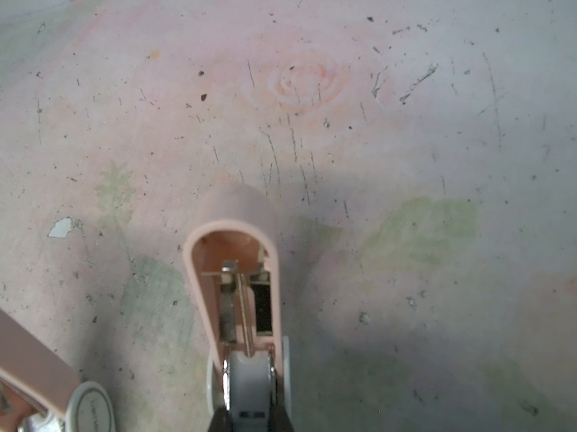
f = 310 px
I'm trying to tell which is farther from the camera, the point at 296,413 or the point at 232,1.
=> The point at 232,1
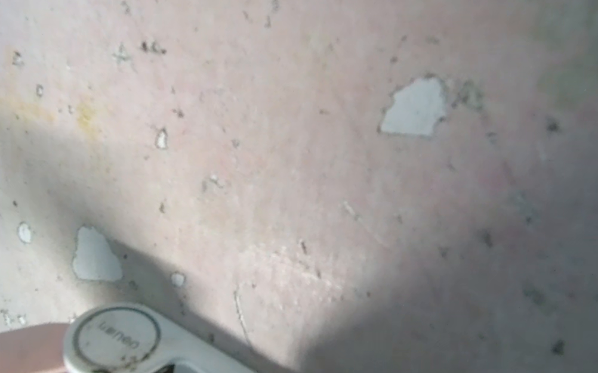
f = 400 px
I'm trying to tell which is farther from the camera, the point at 178,283 or the point at 355,18.
=> The point at 178,283
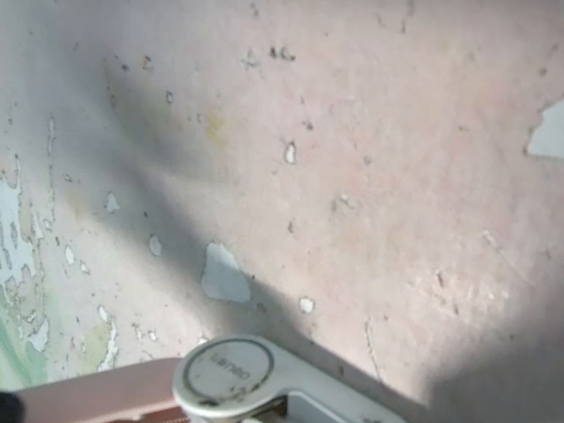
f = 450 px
I'm trying to tell which is farther from the camera, the point at 161,241 or the point at 552,241.
=> The point at 161,241
